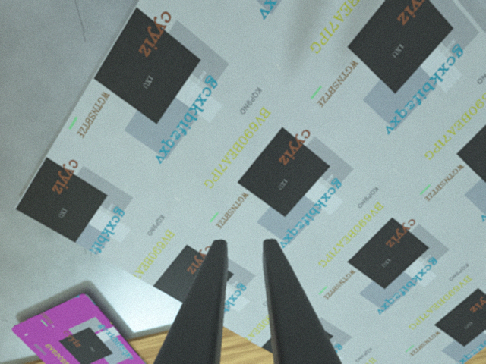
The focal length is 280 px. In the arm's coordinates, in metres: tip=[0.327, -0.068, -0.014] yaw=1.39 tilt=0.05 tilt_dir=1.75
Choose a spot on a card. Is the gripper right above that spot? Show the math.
Card: pixel (76, 335)
Where the gripper would land: (241, 219)
Offset right in the picture ≈ -0.104 m
Offset up in the picture ≈ -0.076 m
Picture right, in the arm's axes = (cos(yaw), sin(yaw)) = (cos(1.39), sin(1.39)) = (0.180, 0.984)
Picture up, in the arm's axes = (-sin(yaw), cos(yaw)) = (-0.984, 0.180)
Move = offset right * picture right + offset up * picture up = -0.104 * (0.180, 0.984) + (-0.076) * (-0.984, 0.180) = (0.056, -0.116) m
Target = tip + move = (0.327, -0.068) + (0.056, -0.116) = (0.383, -0.184) m
Distance to move = sqrt(0.056^2 + (-0.116)^2) = 0.129 m
Lined up (within 0.02 m)? 0.129 >= 0.02, so no
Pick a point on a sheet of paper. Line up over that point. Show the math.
Sheet of paper: pixel (291, 164)
Where the gripper would land: (241, 219)
Offset right in the picture ≈ 0.027 m
Offset up in the picture ≈ 0.030 m
Picture right, in the arm's axes = (cos(yaw), sin(yaw)) = (cos(1.39), sin(1.39)) = (0.180, 0.984)
Picture up, in the arm's axes = (-sin(yaw), cos(yaw)) = (-0.984, 0.180)
Move = offset right * picture right + offset up * picture up = 0.027 * (0.180, 0.984) + 0.030 * (-0.984, 0.180) = (-0.025, 0.032) m
Target = tip + move = (0.327, -0.068) + (-0.025, 0.032) = (0.302, -0.036) m
Distance to move = sqrt((-0.025)^2 + 0.032^2) = 0.041 m
Lined up already (within 0.02 m)? 0.041 >= 0.02, so no
